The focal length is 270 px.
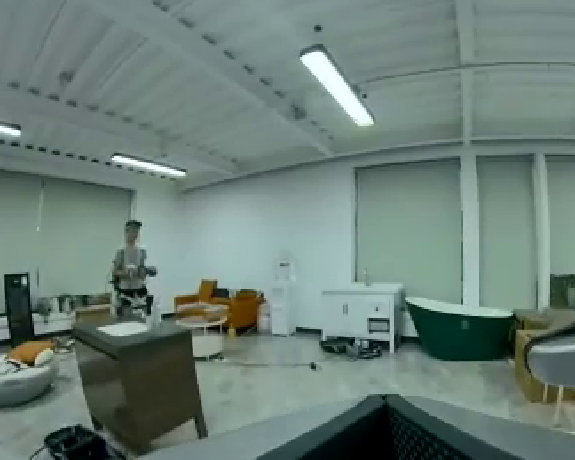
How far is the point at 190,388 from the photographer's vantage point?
1.521m

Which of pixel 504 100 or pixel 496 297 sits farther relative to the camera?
pixel 496 297

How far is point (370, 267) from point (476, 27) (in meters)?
3.108

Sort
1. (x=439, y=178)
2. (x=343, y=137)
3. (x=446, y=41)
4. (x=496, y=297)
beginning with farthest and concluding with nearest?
(x=343, y=137)
(x=439, y=178)
(x=496, y=297)
(x=446, y=41)

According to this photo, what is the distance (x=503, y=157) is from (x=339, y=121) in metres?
2.262

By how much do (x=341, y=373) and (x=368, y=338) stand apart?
785mm

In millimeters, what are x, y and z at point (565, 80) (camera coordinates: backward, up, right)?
(-1555, 1634, 2516)

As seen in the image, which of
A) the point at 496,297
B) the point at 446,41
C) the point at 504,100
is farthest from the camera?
the point at 496,297

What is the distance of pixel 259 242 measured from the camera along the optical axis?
4.834 meters

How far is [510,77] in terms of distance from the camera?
1851 mm

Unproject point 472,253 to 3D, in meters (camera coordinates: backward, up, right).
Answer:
(-2.839, -0.257, 2.322)

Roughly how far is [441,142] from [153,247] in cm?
564.7

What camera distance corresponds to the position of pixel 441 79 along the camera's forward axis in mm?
2192

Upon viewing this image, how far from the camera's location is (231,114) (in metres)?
3.396

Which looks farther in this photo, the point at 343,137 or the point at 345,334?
the point at 343,137

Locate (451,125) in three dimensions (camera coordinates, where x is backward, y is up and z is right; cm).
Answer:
(-295.3, 144.6, 201.9)

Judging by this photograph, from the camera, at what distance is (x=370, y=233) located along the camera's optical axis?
3.758 metres

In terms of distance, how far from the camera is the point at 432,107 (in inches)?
106.73

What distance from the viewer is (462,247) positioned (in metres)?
2.980

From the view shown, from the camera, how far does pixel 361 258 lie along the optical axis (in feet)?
12.433

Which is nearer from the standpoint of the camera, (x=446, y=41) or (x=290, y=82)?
(x=446, y=41)

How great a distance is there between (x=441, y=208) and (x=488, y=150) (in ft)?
3.468

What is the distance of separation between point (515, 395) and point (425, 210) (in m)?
2.561
